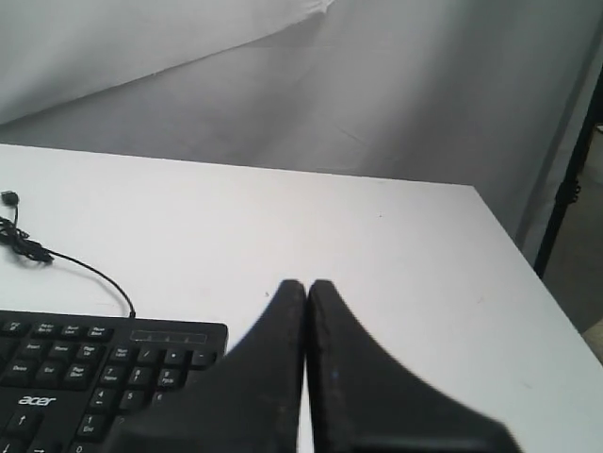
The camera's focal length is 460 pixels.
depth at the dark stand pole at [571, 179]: 88.1 cm
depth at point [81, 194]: 60.6 cm
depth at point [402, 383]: 6.9 cm
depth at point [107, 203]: 59.4 cm
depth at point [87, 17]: 83.9 cm
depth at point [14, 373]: 33.6 cm
